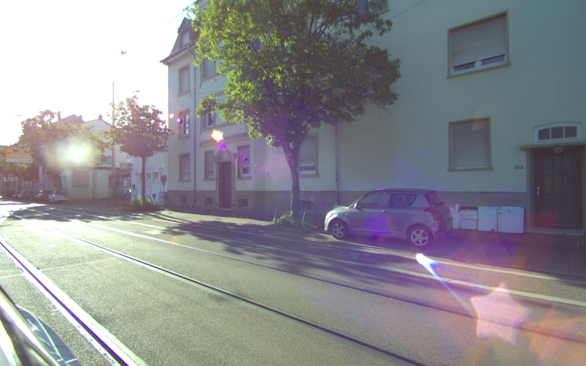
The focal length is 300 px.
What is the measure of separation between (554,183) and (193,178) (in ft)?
63.3

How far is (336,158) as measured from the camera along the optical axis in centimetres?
1347

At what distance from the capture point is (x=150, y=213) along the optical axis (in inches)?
789

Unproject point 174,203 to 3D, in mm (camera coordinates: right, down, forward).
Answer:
(-9001, 1471, 23042)

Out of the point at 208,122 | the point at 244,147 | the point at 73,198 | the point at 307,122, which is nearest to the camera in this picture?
the point at 307,122

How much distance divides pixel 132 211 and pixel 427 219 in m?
21.2

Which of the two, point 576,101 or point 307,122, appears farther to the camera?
point 307,122

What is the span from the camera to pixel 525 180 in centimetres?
929

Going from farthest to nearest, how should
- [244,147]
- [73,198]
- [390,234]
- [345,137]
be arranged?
[73,198]
[244,147]
[345,137]
[390,234]

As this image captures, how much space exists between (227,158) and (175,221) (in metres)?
4.70

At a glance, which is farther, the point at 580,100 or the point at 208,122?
the point at 208,122

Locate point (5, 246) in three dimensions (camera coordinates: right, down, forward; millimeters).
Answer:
(-7935, 1695, 8300)

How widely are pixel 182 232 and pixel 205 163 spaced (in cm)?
951

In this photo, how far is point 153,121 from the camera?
19.8m

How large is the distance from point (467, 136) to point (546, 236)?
3.66 meters

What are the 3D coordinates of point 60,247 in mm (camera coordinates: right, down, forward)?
(-6106, 1650, 7916)

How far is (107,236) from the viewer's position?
32.2 feet

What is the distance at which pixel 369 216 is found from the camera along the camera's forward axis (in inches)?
341

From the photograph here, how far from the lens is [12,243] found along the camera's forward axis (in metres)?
8.68

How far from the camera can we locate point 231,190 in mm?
18593

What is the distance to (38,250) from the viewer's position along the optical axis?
299 inches

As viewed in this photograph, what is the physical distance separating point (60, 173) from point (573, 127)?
1879 inches

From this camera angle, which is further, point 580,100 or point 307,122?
point 307,122
